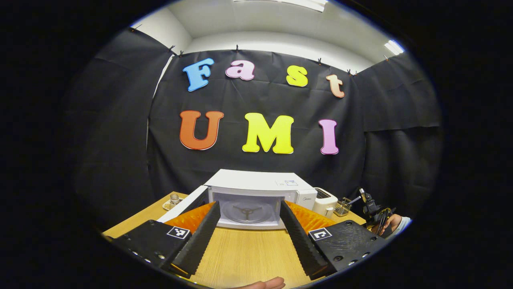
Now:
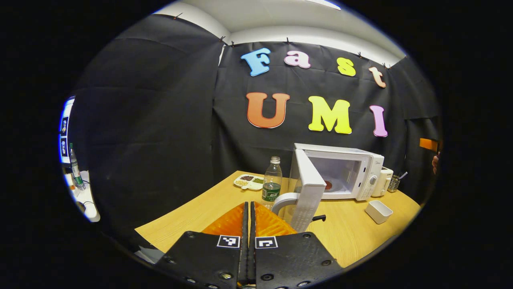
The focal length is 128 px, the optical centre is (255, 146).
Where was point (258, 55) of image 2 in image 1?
[200, 67]
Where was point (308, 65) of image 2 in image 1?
[251, 76]
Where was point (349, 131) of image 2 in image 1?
[290, 151]
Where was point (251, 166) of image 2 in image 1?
[185, 187]
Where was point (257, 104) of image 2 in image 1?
[190, 124]
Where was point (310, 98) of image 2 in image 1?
[246, 116]
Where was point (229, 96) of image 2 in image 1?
[164, 114]
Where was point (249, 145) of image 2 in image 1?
[181, 166]
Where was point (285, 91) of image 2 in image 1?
[220, 108]
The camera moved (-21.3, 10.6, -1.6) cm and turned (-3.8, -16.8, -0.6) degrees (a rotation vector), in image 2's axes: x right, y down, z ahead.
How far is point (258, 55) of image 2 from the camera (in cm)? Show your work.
In image 1: (200, 67)
Lens distortion: too large to triangulate
Depth: about 84.2 cm
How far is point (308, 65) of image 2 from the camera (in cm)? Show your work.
In image 1: (251, 76)
Lens distortion: too large to triangulate
Depth: about 77.9 cm
